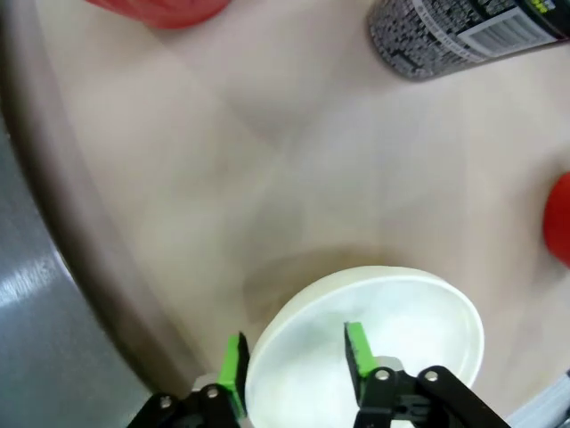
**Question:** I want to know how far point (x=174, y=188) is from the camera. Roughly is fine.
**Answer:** 15 cm

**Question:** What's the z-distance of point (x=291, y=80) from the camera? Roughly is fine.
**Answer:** 14 cm

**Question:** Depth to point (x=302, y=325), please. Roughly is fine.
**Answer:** 13 cm

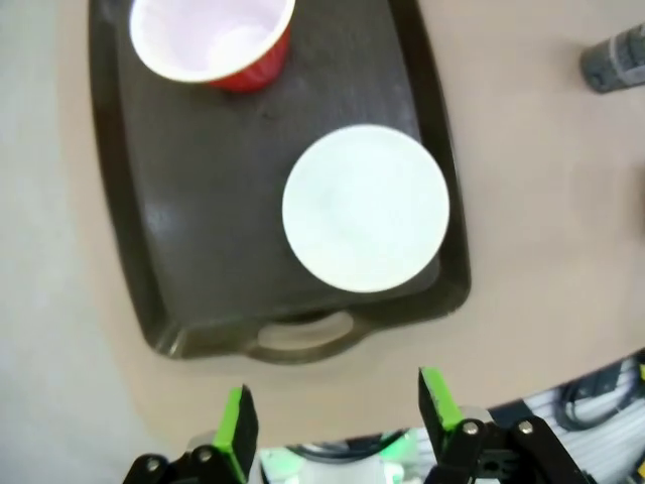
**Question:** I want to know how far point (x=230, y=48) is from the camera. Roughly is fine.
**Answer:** 27 cm

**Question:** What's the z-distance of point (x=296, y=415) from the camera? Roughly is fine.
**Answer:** 34 cm

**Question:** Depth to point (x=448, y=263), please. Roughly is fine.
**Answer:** 30 cm

